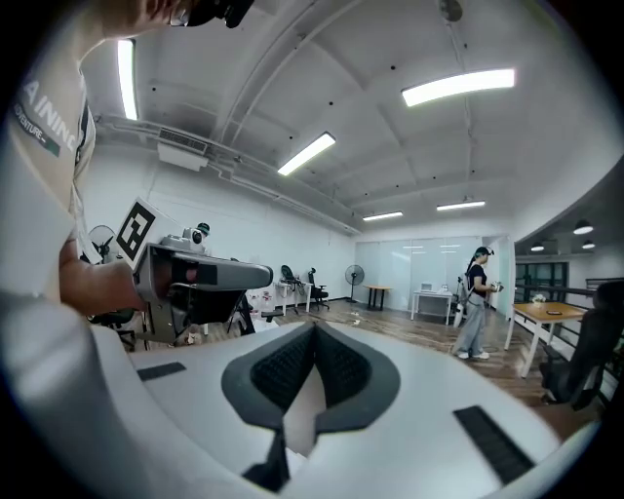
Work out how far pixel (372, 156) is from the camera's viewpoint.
2.97 metres.
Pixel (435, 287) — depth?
3.53 metres.
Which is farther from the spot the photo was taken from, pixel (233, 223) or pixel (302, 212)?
Pixel (302, 212).
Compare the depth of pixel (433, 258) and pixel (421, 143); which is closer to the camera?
Pixel (421, 143).
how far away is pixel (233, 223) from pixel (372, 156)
3.56 metres.
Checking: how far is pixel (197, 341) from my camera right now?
1.51 metres.
